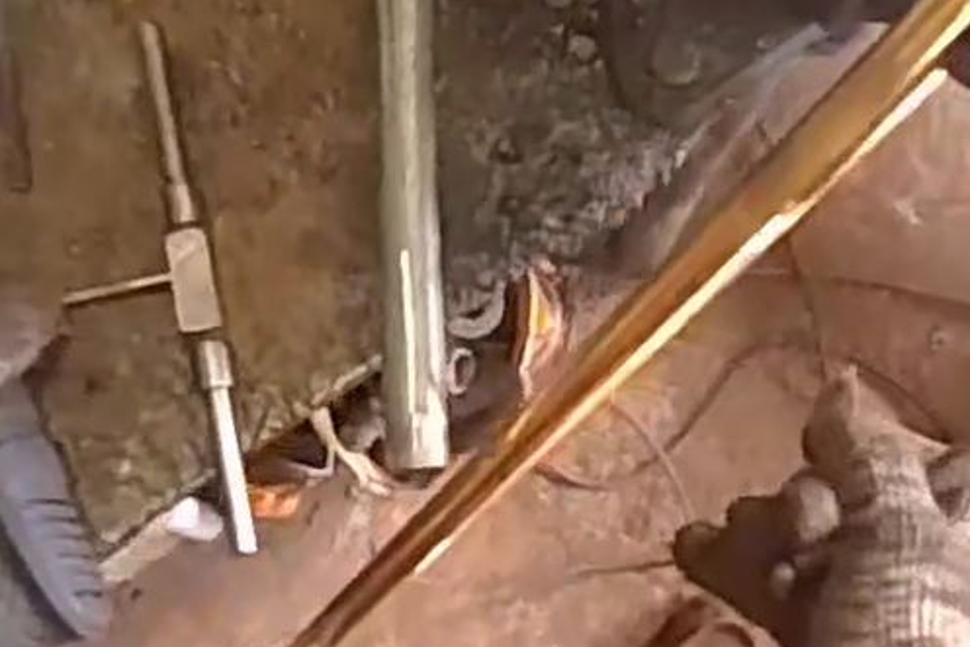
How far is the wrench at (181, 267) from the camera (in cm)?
54.4
